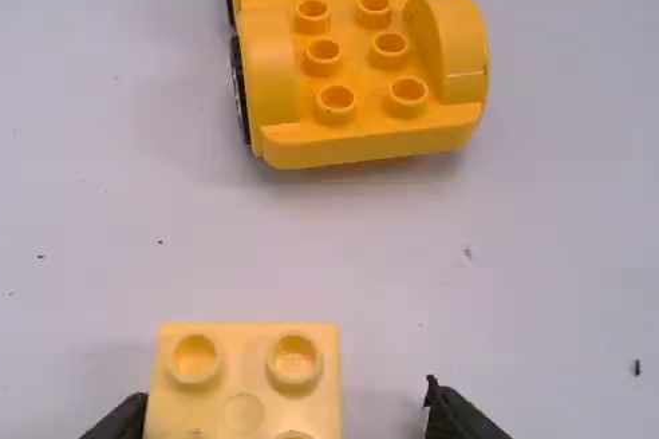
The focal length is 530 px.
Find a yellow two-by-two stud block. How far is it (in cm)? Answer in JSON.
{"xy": [244, 432], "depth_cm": 8.0}
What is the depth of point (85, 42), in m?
0.16
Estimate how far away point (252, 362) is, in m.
0.09
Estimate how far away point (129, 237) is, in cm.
12.4
